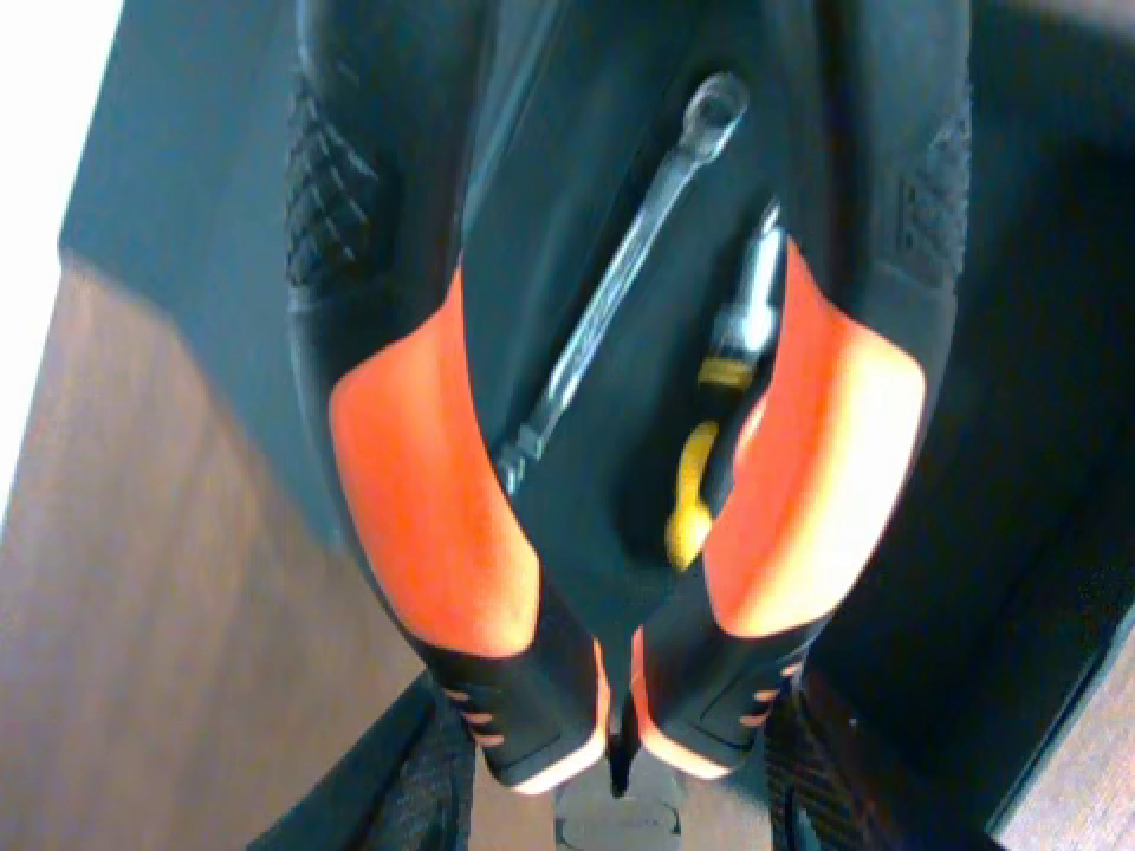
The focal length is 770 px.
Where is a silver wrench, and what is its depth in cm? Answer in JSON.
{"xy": [722, 98], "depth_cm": 25.2}
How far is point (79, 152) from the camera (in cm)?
34.5
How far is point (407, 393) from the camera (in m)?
0.061
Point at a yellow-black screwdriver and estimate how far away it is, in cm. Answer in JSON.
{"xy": [731, 386], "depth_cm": 24.3}
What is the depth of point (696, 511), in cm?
24.4
